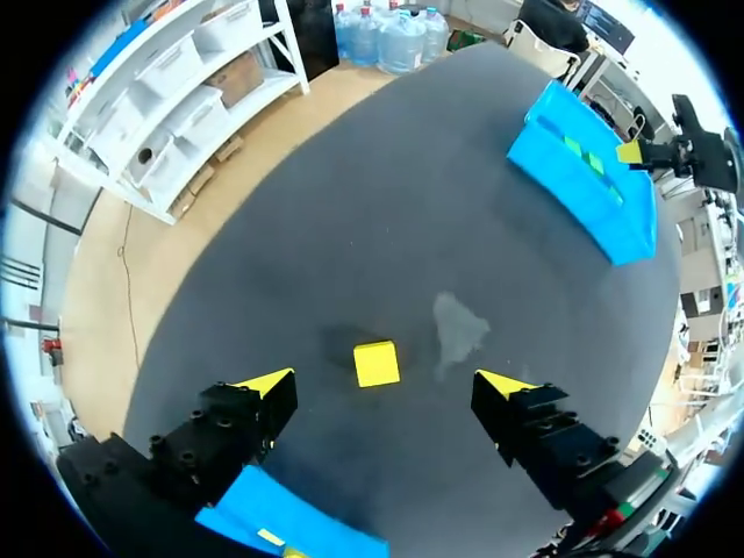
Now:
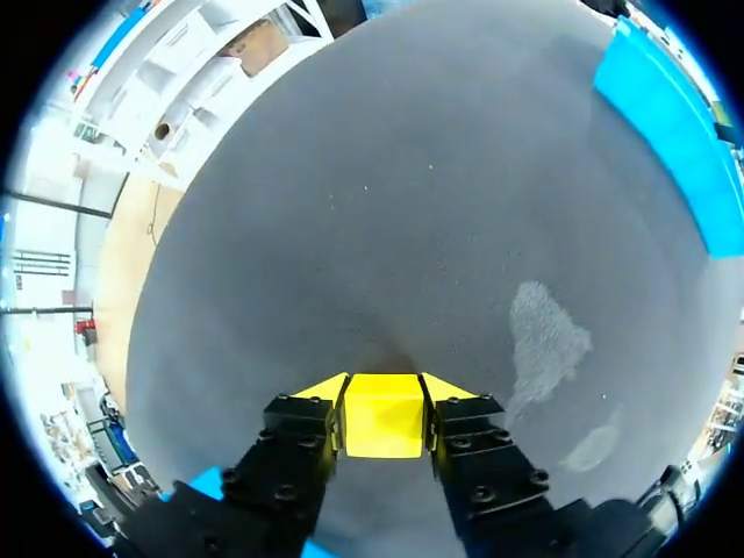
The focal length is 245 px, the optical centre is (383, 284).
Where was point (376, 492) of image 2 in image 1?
[364, 436]
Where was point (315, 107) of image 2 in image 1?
[317, 186]
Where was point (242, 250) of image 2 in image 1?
[273, 278]
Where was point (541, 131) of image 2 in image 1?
[457, 203]
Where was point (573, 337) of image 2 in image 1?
[476, 324]
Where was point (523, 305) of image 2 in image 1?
[440, 306]
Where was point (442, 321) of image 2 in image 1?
[395, 316]
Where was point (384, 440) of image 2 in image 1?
[370, 375]
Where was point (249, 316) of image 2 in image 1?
[279, 320]
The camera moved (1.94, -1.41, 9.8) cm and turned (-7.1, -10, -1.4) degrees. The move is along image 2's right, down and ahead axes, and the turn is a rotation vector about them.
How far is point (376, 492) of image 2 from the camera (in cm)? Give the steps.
Same point in image 1: (364, 436)
Lens distortion: too large to triangulate
Depth ≈ 11.1 cm
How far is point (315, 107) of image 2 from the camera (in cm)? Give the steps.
Same point in image 1: (317, 186)
Lens distortion: too large to triangulate
Depth ≈ 12.3 cm
